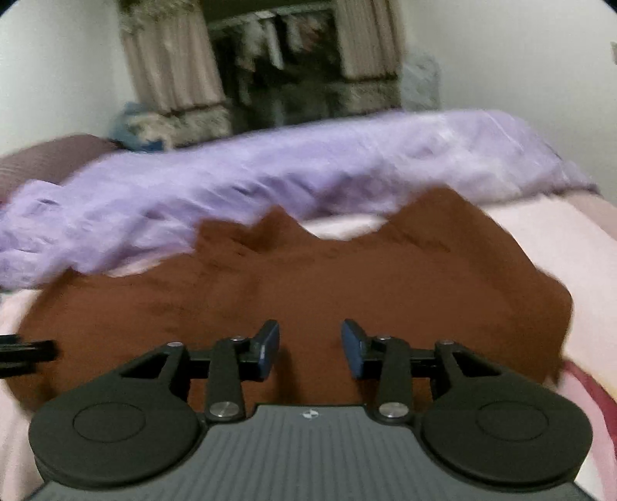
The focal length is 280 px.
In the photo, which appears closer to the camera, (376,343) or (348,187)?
(376,343)

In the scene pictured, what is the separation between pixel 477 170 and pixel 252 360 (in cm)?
50.8

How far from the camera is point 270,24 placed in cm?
218.5

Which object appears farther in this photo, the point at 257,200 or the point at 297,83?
the point at 297,83

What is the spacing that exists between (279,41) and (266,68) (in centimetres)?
33.9

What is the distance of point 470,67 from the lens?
53.62 inches

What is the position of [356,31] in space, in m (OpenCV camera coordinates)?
(0.392, -1.900, 1.831)

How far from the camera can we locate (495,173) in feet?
1.41

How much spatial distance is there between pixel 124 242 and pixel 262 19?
115.77 inches

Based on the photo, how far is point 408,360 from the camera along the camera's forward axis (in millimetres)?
80

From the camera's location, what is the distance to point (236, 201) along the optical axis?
492 mm

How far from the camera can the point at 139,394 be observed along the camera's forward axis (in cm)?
5.5

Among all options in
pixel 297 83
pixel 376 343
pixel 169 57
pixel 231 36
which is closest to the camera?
pixel 376 343

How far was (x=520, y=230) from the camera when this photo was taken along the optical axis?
0.34m

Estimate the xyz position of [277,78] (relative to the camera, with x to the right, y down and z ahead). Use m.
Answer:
(-0.348, -1.927, 2.636)

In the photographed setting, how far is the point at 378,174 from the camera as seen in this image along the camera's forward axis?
0.45 metres

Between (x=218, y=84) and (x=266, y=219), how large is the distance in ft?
7.40

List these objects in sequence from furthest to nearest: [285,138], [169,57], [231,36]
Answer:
[231,36] → [169,57] → [285,138]

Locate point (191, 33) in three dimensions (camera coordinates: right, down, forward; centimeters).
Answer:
(-99.9, -189.5, 171.6)

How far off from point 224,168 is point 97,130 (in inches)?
84.86

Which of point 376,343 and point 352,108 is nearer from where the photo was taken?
point 376,343

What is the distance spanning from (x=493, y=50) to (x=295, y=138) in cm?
147.0

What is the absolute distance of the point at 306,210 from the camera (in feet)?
1.54
